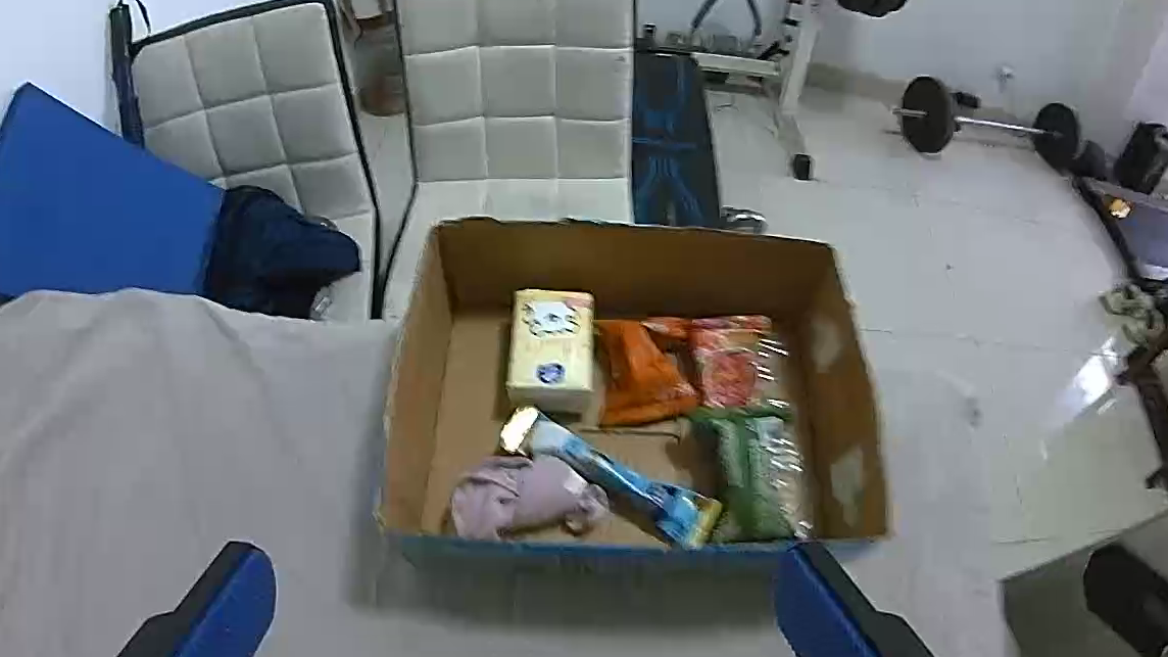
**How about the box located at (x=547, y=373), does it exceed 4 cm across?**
yes

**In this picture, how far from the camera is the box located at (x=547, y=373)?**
48.1 cm

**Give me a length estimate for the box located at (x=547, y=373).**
10.1 cm

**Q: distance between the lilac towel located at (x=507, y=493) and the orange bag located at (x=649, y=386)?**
14.4 cm

